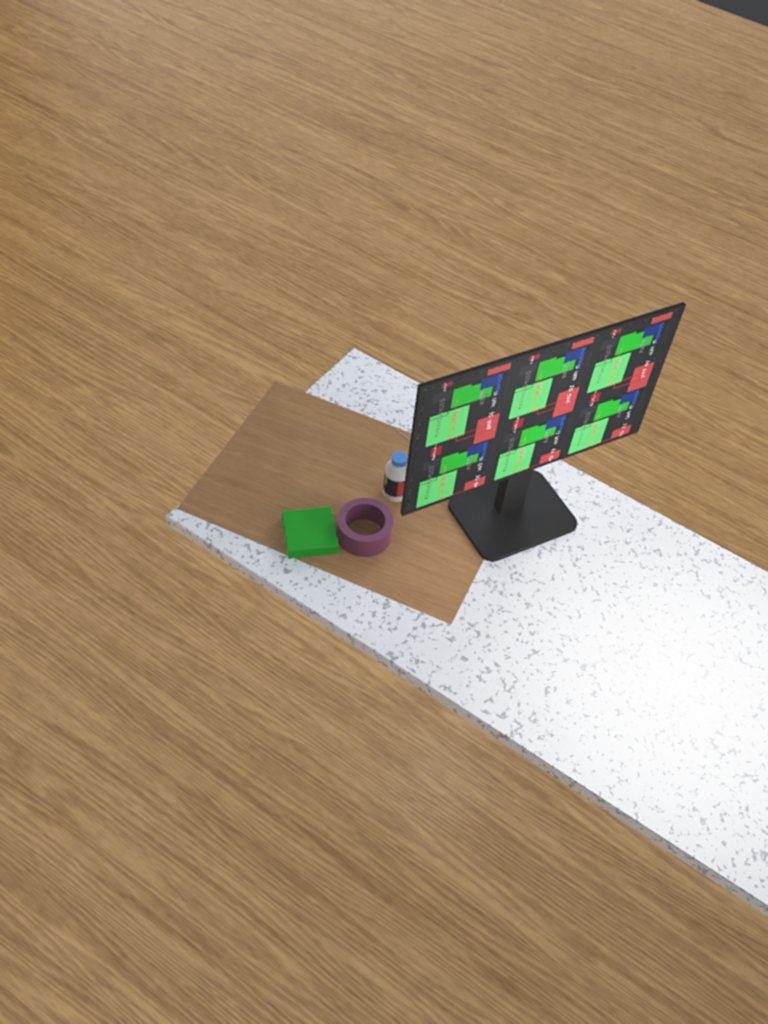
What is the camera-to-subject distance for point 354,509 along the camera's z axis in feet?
6.66

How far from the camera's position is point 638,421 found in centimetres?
204.5

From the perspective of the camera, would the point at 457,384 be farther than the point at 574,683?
No

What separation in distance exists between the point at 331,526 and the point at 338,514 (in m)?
0.03

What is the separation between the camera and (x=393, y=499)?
2.09 metres

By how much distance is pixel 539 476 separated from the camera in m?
2.15

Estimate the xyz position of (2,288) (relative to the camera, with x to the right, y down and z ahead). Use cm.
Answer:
(-136.4, -79.9, 378.6)

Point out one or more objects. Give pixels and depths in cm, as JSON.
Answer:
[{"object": "monitor", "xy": [530, 428], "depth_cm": 188.4}]

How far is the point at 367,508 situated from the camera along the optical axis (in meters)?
2.04

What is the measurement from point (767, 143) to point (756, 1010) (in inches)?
147.60

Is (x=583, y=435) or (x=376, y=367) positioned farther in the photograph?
(x=376, y=367)

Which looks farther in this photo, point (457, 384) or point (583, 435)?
point (583, 435)

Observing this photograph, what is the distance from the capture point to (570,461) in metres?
3.46

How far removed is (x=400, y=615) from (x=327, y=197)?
276.7 cm

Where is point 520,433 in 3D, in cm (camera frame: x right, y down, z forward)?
(24.2, -13.9, 188.1)

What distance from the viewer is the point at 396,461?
79.68 inches

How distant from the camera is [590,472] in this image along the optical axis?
11.272 feet

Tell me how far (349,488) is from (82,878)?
1.19 meters
